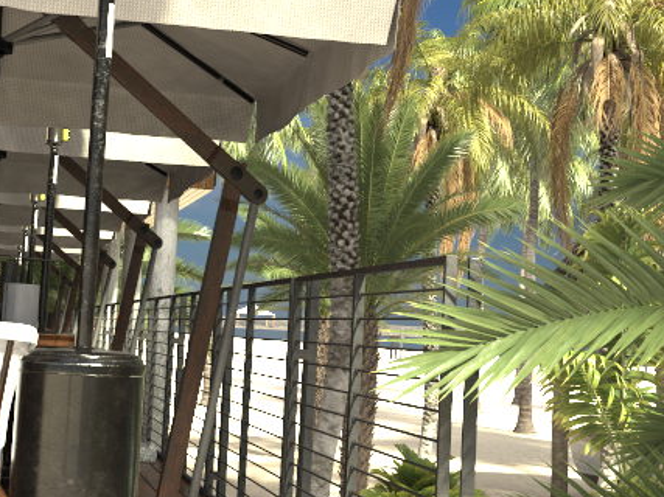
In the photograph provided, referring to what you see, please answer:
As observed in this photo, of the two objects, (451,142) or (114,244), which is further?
(114,244)

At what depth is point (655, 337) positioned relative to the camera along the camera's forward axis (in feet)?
10.1

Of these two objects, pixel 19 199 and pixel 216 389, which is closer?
pixel 216 389

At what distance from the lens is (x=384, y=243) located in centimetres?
2014

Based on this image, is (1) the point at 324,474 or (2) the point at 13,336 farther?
(1) the point at 324,474

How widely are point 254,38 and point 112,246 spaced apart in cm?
2727

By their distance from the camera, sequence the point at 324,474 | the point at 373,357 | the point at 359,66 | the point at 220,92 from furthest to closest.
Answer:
1. the point at 373,357
2. the point at 324,474
3. the point at 220,92
4. the point at 359,66

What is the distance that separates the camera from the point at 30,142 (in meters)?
7.16

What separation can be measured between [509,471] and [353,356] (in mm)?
26652

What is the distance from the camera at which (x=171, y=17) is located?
3952mm

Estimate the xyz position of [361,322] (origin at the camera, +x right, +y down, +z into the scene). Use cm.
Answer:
(9, 21, 404)

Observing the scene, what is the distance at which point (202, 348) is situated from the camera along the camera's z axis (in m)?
5.10

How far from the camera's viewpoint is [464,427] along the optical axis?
3.23m

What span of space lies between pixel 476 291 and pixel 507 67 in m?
19.2

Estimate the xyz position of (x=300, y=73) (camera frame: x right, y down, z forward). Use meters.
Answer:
(-0.12, -0.70, 5.49)

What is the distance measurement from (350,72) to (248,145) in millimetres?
44338

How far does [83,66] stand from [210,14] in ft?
7.29

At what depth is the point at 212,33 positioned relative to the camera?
18.1ft

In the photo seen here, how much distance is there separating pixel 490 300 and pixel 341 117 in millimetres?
15603

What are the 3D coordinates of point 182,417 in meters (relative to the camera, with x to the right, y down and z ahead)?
(-0.55, 0.62, 5.07)

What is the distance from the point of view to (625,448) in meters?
5.26

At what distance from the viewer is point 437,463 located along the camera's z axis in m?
3.21

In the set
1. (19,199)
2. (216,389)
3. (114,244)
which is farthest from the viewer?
(114,244)
